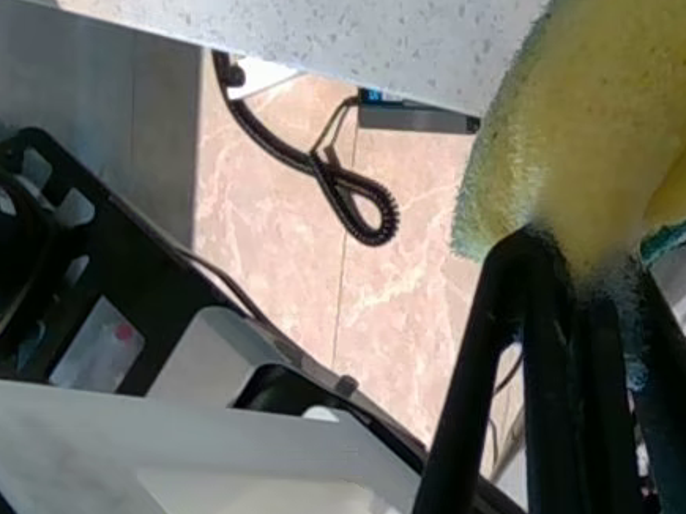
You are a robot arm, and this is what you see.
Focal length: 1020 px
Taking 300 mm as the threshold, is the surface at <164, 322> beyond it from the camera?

yes

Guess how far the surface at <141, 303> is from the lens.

577 mm

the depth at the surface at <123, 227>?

601 mm

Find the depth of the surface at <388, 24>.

415 mm

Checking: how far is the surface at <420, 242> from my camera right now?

1604 mm

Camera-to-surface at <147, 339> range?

567 mm

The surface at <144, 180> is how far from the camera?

2133 mm

